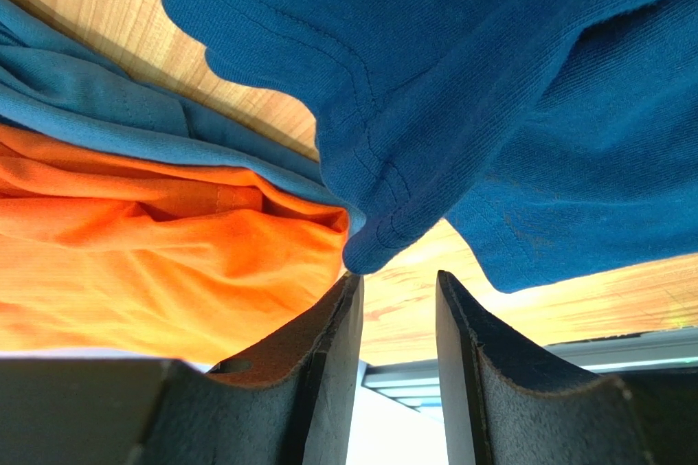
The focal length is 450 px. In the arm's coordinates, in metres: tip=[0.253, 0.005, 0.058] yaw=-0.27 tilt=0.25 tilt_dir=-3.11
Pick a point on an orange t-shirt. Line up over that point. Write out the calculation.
Orange t-shirt: at (70, 237)
Spot straight below the gripper: (423, 200)
Error right in the image ≈ -0.131 m
Error up in the image ≈ -0.013 m
Image right, in the arm's axes = (cos(yaw), sin(yaw)) = (cos(-0.27), sin(-0.27)) = (0.964, -0.267)
Image up, in the arm's axes = (-sin(yaw), cos(yaw)) = (0.267, 0.964)
Move = error right × image right + error up × image up = -0.131 × (0.964, -0.267) + (-0.013) × (0.267, 0.964) = (-0.130, 0.022) m
New position = tip + move = (0.253, 0.005) + (-0.130, 0.022) = (0.123, 0.027) m
Length of the move = √((-0.130)² + 0.022²) = 0.132 m
Lined up already (within 0.02 m)? 0.132 ≥ 0.02, so no
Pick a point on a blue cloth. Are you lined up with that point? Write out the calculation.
Blue cloth: at (589, 111)
Spot straight below the gripper: (423, 200)
Error right in the image ≈ 0.042 m
Error up in the image ≈ 0.058 m
Image right, in the arm's axes = (cos(yaw), sin(yaw)) = (cos(-0.27), sin(-0.27)) = (0.964, -0.267)
Image up, in the arm's axes = (-sin(yaw), cos(yaw)) = (0.267, 0.964)
Move = error right × image right + error up × image up = 0.042 × (0.964, -0.267) + 0.058 × (0.267, 0.964) = (0.056, 0.045) m
New position = tip + move = (0.253, 0.005) + (0.056, 0.045) = (0.309, 0.050) m
Length of the move = √(0.056² + 0.045²) = 0.072 m
Lined up (within 0.02 m)? 0.072 ≥ 0.02, so no
